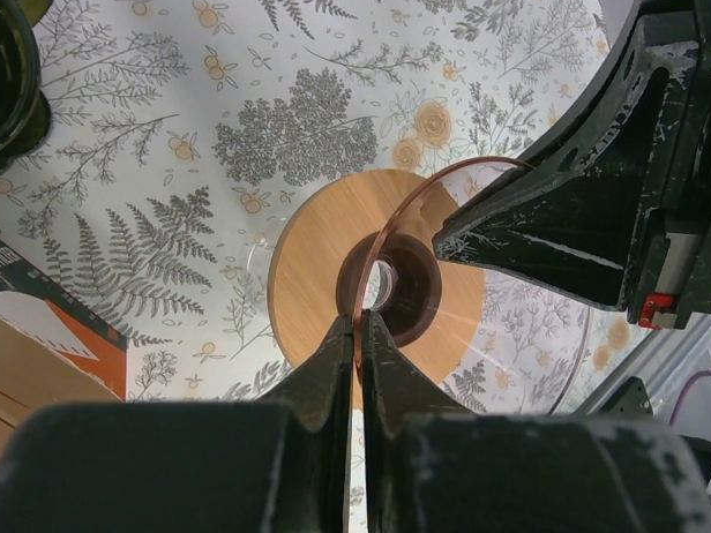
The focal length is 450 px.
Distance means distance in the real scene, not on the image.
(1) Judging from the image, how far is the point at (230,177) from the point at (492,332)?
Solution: Approximately 21.1 centimeters.
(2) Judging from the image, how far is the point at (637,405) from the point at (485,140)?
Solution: Approximately 39.2 centimeters.
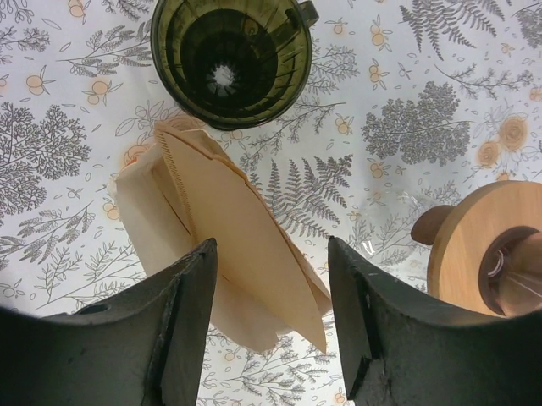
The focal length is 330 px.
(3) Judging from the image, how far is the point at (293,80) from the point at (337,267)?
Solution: Approximately 15.9 centimeters.
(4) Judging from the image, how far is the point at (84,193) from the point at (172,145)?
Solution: Approximately 15.7 centimeters.
